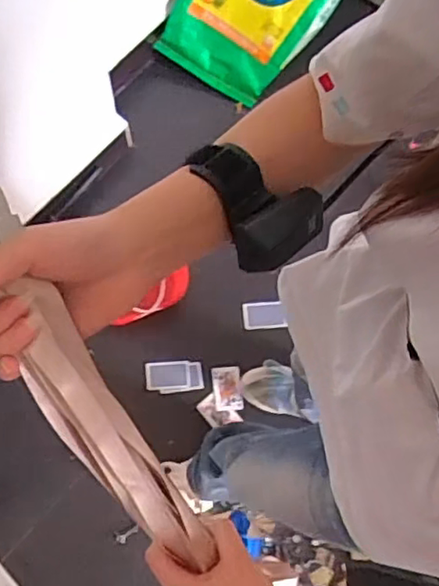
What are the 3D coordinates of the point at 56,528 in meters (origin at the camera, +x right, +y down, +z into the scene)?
(-0.348, 0.500, 1.288)

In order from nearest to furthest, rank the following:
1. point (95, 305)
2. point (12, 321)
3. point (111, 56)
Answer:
1. point (12, 321)
2. point (95, 305)
3. point (111, 56)

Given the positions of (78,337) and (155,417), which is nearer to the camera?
(78,337)

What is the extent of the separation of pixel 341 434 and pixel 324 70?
31.3 cm

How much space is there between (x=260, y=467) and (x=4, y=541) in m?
0.714

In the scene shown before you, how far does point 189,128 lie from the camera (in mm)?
1408

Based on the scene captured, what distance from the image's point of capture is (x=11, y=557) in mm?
1240

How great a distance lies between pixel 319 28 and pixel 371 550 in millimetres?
1139

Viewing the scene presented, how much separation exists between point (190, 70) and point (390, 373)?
1.144m

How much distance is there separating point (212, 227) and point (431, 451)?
235mm

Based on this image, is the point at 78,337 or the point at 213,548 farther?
the point at 213,548

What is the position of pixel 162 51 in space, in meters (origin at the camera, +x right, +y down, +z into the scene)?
(-0.133, -0.565, 1.398)

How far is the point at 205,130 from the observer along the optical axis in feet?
4.737

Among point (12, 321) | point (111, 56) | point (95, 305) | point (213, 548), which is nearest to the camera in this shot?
point (12, 321)

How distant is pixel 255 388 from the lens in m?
1.318

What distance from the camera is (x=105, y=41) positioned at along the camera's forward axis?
123.8cm

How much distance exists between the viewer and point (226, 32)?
1366 millimetres

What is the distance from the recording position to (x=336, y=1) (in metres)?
1.328

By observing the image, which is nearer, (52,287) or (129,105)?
(52,287)

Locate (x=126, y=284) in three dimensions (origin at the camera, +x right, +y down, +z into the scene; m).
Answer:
(-0.057, -0.006, 0.366)

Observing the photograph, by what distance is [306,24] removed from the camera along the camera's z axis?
1.331m

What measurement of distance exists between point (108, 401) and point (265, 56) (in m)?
1.177

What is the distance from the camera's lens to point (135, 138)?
1.366 metres
